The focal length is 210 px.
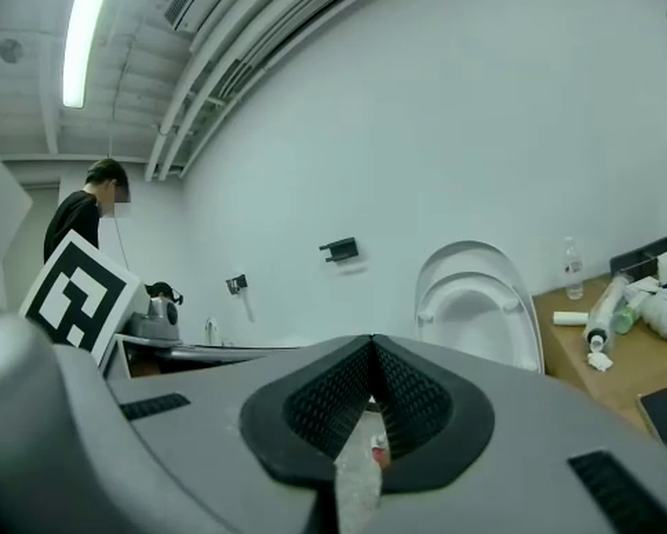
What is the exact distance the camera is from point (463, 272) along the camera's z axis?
19.31 inches

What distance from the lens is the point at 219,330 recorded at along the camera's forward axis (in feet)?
5.760

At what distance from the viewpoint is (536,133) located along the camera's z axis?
1.445ft

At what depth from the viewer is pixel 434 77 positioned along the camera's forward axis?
60.7 centimetres

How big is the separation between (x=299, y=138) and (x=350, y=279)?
2.889 feet

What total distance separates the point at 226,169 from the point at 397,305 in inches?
69.55

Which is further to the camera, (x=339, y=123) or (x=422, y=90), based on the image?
(x=339, y=123)

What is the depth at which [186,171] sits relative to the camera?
89.37 inches

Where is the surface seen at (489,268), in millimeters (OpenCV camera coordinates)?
(445, 18, 495)

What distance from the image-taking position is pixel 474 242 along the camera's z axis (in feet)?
1.649

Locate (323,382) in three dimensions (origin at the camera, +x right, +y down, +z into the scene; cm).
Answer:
(-0.5, 4.5, 7.9)

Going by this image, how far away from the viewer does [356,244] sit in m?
1.029

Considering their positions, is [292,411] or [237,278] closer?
[292,411]

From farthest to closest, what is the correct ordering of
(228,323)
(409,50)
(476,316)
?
(228,323) → (409,50) → (476,316)

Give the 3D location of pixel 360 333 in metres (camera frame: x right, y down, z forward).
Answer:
(0.139, 0.363, 1.125)

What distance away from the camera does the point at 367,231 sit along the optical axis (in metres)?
0.976

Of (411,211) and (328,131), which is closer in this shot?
(411,211)

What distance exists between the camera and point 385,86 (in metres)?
0.747

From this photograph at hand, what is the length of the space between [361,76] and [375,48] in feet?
0.597

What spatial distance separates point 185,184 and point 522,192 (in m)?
3.278

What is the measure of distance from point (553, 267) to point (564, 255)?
11.8 cm

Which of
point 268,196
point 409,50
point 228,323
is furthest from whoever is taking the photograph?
point 228,323

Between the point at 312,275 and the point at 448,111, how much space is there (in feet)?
3.619
